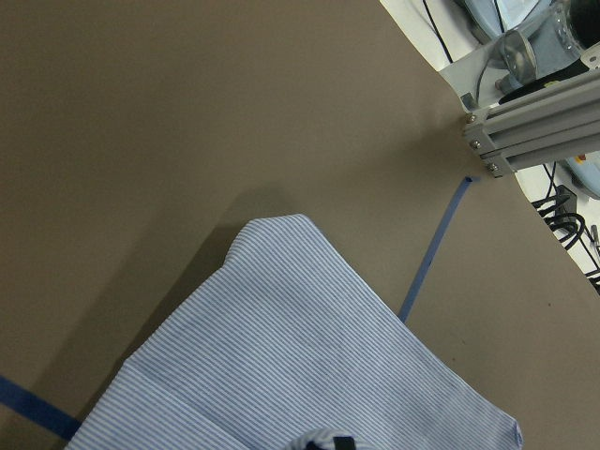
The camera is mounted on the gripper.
(1) Would the point at column 519, row 287 be farther from the viewpoint than the point at column 322, row 232? Return JSON.
Solution: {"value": true}
(2) Find the depth of the point at column 92, row 331. Measure in m. Return JSON.
Solution: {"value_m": 0.235}
(3) Tell me the distance from the viewpoint to the point at column 250, row 161. Measure in m. Return JSON.
Solution: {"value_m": 0.303}
(4) Pick the farther one: the point at column 511, row 64 or the point at column 396, row 179. Return JSON.
Solution: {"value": "point at column 511, row 64"}
(5) Need depth of the point at column 412, row 84 from the camera. Measure in m. Return JSON.
Solution: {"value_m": 0.408}
(6) How long would a straight line from the point at column 396, row 179 to the point at column 519, row 287 be (m)? Return JSON.
Solution: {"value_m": 0.201}
